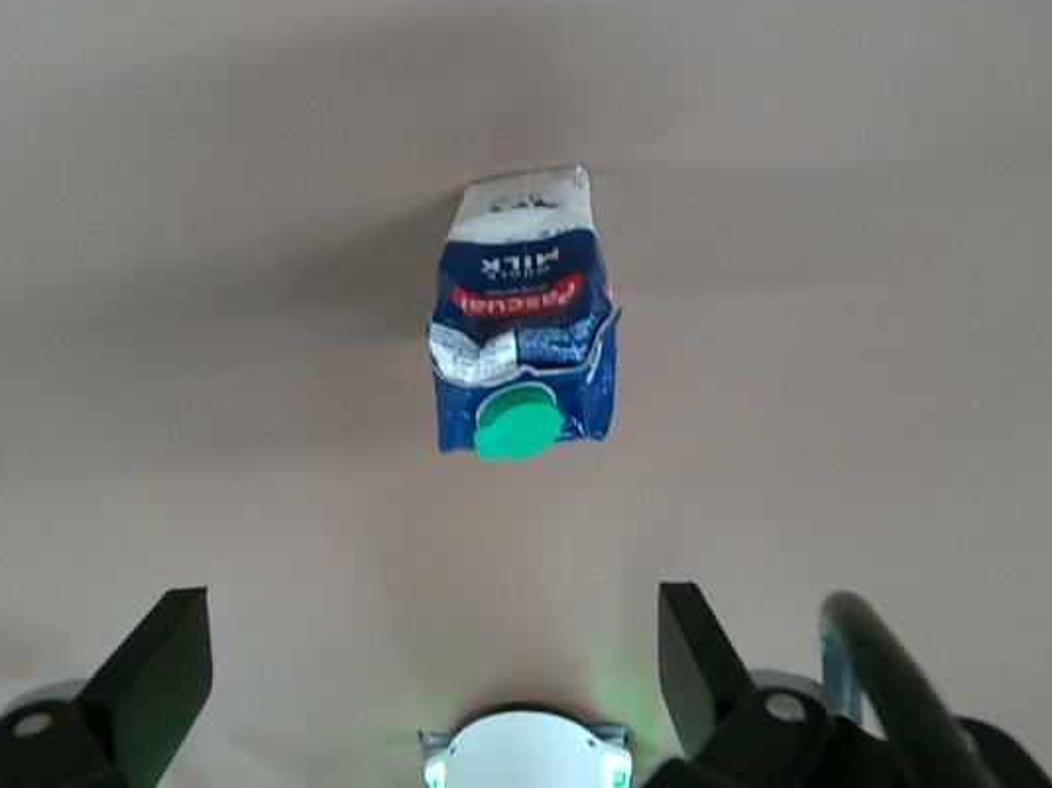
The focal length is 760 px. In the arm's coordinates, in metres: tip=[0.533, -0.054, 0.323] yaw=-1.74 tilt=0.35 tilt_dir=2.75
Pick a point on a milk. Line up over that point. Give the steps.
Milk: pixel (524, 338)
Spot straight below the gripper: (483, 297)
Error right in the picture ≈ 0.017 m
Error up in the picture ≈ -0.002 m
Picture right, in the arm's axes = (cos(yaw), sin(yaw)) = (cos(-1.74), sin(-1.74)) = (-0.168, -0.986)
Picture up, in the arm's axes = (-sin(yaw), cos(yaw)) = (0.986, -0.168)
Move = error right × picture right + error up × picture up = 0.017 × (-0.168, -0.986) + (-0.002) × (0.986, -0.168) = (-0.005, -0.016) m
New position = tip + move = (0.533, -0.054) + (-0.005, -0.016) = (0.528, -0.070) m
Distance to move = √((-0.005)² + (-0.016)²) = 0.017 m
Lined up to begin with (within 0.02 m)? 0.017 < 0.02, so yes
